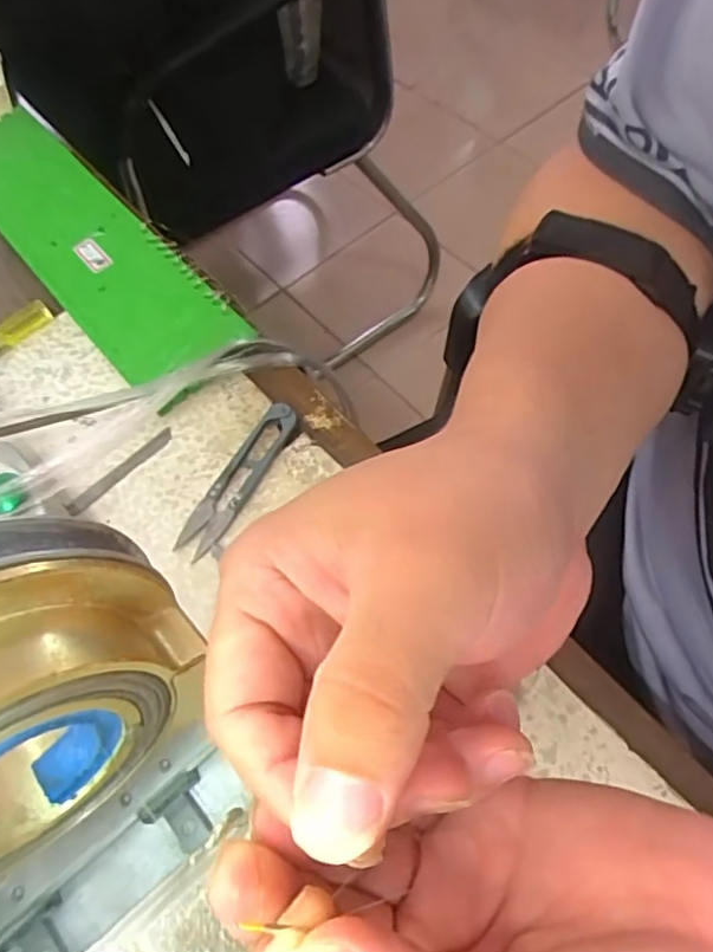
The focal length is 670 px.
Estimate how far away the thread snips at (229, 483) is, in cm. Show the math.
Edge pixels: (294, 411), (192, 561)
Actual span ≈ 10.2 cm
Span in pixels = √((294 − 192)² + (561 − 411)²) = 181 px
Depth = focal length × actual span / span in pixels = 670 × 10.2 / 181 = 37.8 cm
